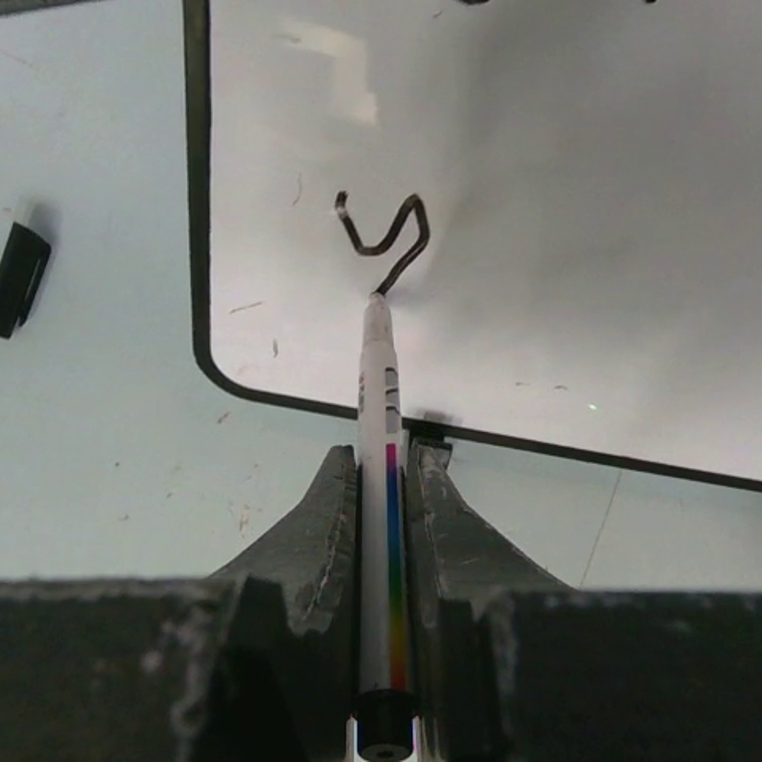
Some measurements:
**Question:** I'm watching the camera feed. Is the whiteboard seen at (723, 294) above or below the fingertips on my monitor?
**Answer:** above

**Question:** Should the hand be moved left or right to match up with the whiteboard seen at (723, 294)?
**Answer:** right

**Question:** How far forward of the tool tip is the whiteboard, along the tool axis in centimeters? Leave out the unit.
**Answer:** 5.8

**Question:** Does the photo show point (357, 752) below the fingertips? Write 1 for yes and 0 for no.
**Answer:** 1

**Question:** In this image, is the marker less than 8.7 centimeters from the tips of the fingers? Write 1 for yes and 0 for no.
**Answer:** 1

